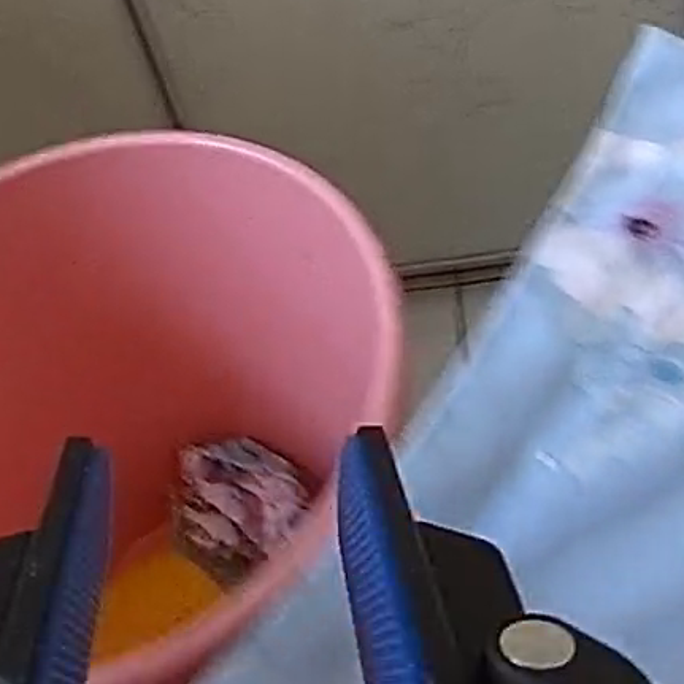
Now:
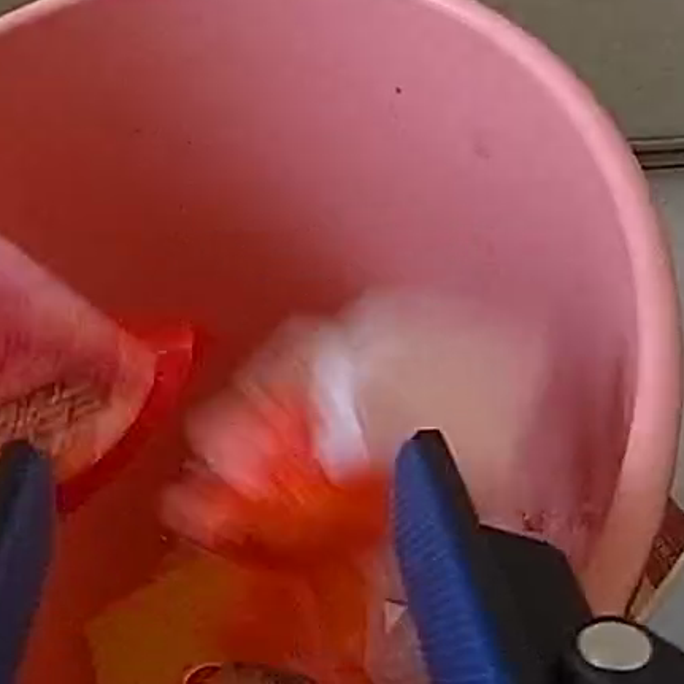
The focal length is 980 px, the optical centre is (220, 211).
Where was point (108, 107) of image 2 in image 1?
[55, 239]
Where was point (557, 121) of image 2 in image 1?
[338, 228]
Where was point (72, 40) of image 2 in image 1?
[31, 194]
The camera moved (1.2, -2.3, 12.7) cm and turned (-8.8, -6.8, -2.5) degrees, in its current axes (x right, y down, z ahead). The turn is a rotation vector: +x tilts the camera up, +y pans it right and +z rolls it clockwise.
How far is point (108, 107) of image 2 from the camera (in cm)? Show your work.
Match in image 1: (55, 239)
Lens distortion: small
Corrected for the turn = (55, 239) rotated by (8.8, 6.8, 2.5) degrees = (174, 84)
Disparity in x = 174 − 108 = 66 px
Pixels from centre = 174 − 220 = -46 px
Depth = (focal length × move right − pixels from centre × move ahead) ÷ disparity = (980 × 1.2 − (-46) × 12.7) ÷ 66 = (1176 − (-584.2)) ÷ 66 = 1760.2 ÷ 66 = 26.7 cm
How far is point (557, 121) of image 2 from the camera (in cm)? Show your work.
Match in image 1: (338, 228)
Lens distortion: too large to triangulate
Depth by eye ≈ 17.6 cm
